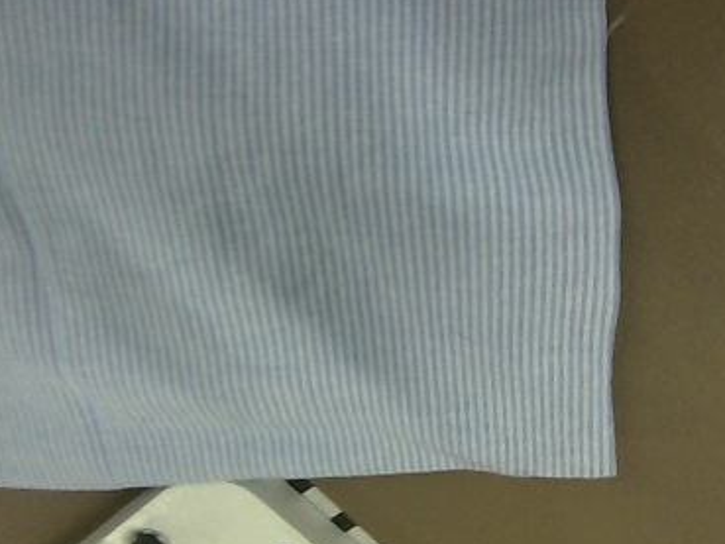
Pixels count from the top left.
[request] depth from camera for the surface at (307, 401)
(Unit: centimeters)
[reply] 25.4 cm
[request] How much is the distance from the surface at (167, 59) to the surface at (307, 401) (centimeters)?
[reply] 9.8 cm
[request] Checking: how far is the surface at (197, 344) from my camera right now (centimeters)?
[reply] 24.7 cm
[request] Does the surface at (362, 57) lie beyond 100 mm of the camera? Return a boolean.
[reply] True
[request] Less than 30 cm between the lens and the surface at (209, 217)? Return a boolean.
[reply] True
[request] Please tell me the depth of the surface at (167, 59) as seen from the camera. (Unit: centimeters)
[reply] 22.3 cm
